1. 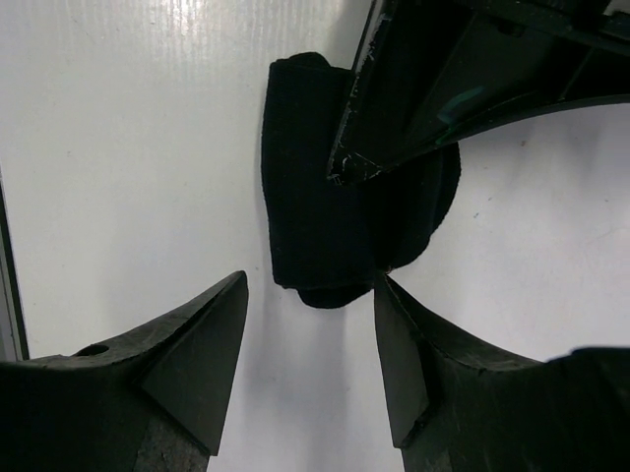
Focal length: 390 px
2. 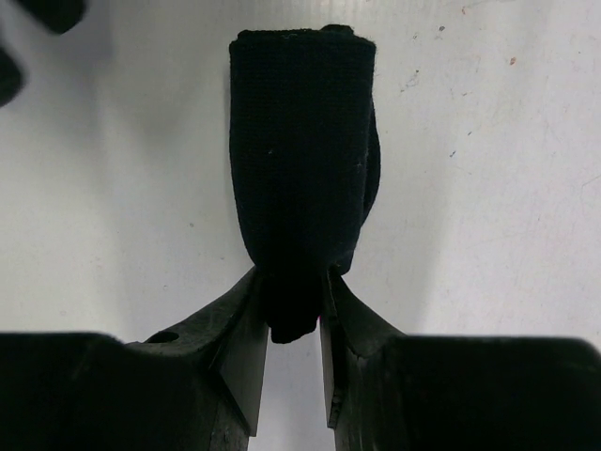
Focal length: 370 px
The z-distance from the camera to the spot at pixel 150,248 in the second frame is 5.9 inches.
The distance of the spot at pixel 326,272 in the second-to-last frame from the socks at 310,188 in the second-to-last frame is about 1.5 inches.
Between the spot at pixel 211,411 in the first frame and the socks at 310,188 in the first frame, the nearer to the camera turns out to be the spot at pixel 211,411 in the first frame.
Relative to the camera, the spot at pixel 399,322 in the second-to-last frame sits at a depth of 3.8 inches.
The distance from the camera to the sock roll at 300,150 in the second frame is 4.0 inches.
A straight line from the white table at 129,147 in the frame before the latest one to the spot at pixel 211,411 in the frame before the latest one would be 4.7 inches long.
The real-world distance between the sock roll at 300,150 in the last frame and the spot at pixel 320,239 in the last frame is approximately 1.1 inches.
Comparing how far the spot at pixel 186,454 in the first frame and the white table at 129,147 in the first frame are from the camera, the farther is the white table at 129,147 in the first frame.
